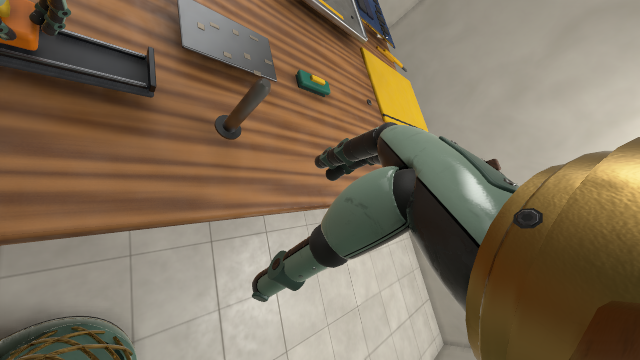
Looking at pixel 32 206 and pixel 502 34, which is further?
pixel 502 34

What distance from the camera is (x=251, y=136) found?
1.761 feet

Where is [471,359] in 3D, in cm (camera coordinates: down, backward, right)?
(144.9, -187.3, 122.3)

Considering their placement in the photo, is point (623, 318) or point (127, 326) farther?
point (127, 326)

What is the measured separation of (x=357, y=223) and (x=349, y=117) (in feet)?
2.748

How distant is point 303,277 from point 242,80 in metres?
0.583

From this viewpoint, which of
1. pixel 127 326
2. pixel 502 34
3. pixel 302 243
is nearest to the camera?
pixel 302 243

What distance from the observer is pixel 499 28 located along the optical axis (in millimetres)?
1895

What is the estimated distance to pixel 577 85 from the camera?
1.589 meters

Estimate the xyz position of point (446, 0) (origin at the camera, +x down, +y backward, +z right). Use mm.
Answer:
(-1686, -2179, 1188)

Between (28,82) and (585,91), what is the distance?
255.9 centimetres

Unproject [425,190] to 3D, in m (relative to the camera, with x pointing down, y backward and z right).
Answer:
(0.003, -0.067, 0.031)

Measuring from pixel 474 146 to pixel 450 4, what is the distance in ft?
4.439

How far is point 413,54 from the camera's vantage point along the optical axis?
2396mm

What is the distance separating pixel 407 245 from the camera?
7.598 ft

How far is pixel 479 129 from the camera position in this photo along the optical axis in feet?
6.515

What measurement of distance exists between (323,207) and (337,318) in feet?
3.700

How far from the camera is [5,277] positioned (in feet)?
2.244

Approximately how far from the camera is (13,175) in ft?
0.915

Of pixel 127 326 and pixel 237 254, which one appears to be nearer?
pixel 127 326

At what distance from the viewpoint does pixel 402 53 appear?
8.139ft

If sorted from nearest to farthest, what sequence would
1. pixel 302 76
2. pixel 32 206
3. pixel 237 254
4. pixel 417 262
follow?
pixel 32 206
pixel 302 76
pixel 237 254
pixel 417 262

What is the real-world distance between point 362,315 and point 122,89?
1.744 m
